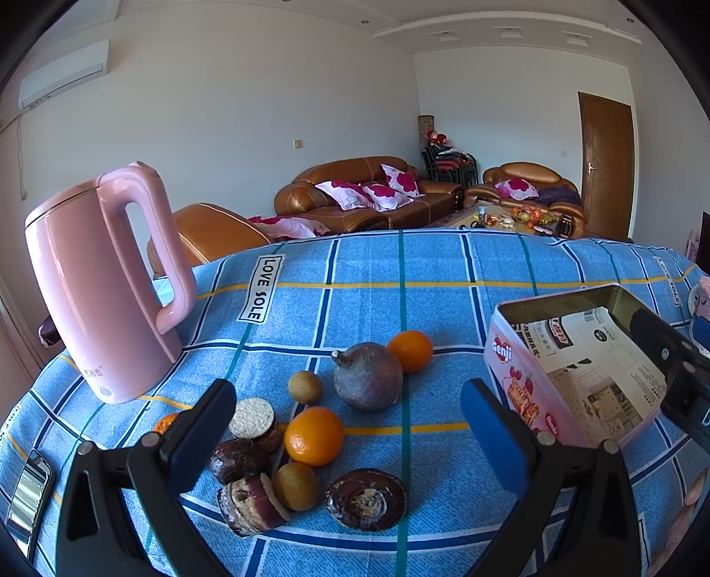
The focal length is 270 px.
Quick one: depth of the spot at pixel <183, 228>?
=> It's about 90.0 centimetres away.
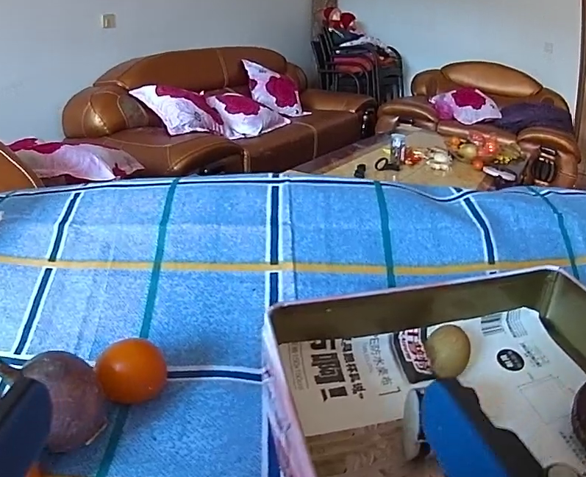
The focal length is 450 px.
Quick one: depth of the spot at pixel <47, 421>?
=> It's about 9.2 centimetres away.
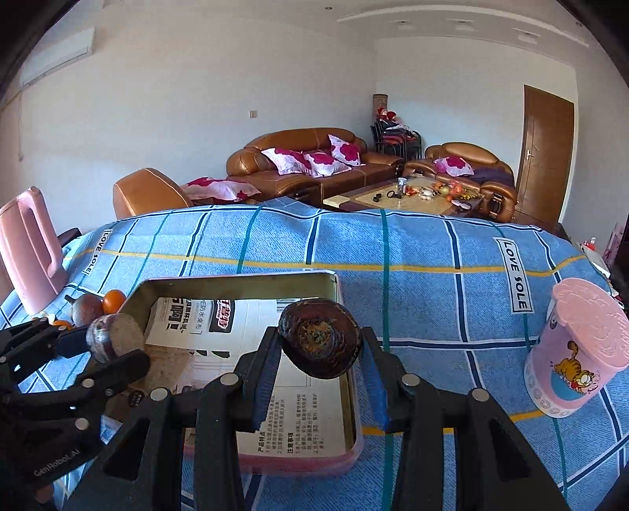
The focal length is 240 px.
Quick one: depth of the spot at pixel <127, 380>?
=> It's about 9.1 centimetres away.
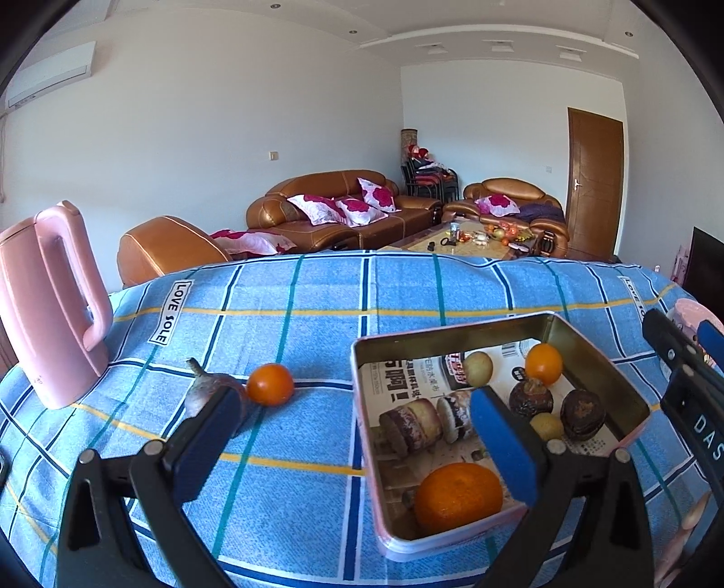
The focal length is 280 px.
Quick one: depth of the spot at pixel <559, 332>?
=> It's about 20.9 centimetres away.
